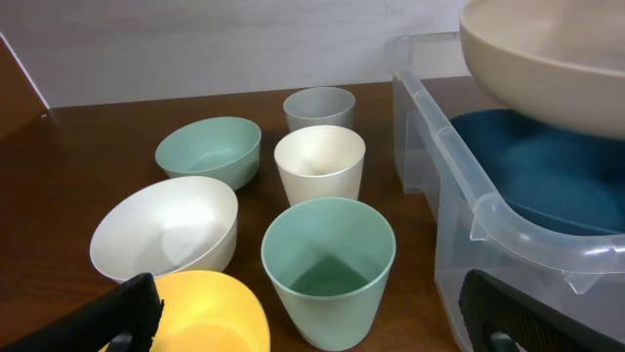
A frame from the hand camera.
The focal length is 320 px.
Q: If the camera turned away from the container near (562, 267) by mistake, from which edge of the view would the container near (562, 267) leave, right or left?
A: Right
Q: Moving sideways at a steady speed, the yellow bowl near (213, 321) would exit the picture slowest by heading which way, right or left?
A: Right
